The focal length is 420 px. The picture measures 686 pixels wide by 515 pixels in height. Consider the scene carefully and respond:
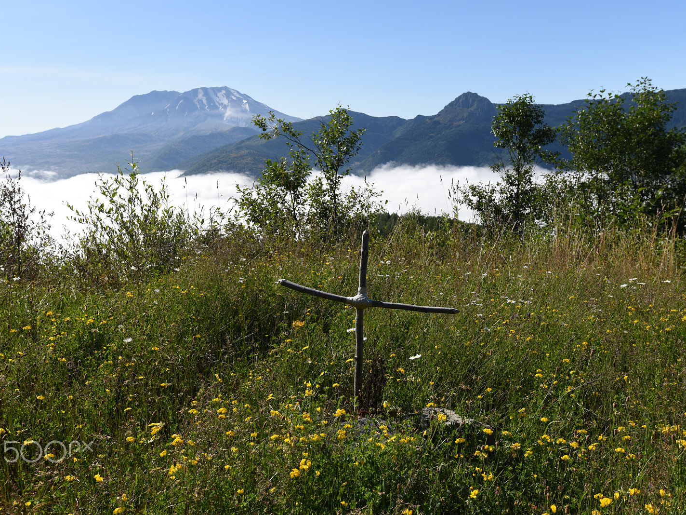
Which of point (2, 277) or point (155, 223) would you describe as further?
point (155, 223)

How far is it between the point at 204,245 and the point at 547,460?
5.04 m

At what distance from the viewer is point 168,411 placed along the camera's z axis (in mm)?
2647

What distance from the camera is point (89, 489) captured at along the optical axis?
1.91 m

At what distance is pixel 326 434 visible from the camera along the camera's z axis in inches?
81.1

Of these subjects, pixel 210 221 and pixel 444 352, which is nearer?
pixel 444 352

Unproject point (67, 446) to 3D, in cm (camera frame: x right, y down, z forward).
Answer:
(-149, 103, 234)

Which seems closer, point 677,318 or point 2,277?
point 677,318

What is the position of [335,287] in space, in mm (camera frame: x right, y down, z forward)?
(-83, 322, 4557)

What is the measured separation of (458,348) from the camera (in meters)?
3.24

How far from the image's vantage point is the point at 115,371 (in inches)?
114

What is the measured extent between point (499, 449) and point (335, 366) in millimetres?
1224

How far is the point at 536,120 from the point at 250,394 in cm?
2006

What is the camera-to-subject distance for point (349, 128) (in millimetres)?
10619

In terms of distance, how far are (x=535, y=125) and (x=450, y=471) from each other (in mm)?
20231

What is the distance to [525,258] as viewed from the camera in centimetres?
660

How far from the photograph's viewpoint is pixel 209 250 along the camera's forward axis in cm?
562

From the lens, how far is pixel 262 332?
379 centimetres

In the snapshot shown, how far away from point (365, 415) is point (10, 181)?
23.7ft

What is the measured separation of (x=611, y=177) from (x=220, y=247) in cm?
1672

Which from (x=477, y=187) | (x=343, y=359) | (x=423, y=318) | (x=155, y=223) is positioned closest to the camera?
(x=343, y=359)

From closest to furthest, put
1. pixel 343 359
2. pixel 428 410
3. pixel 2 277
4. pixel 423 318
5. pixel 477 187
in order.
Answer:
1. pixel 428 410
2. pixel 343 359
3. pixel 423 318
4. pixel 2 277
5. pixel 477 187

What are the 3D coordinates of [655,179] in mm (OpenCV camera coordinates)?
(13673, -3403, 17847)
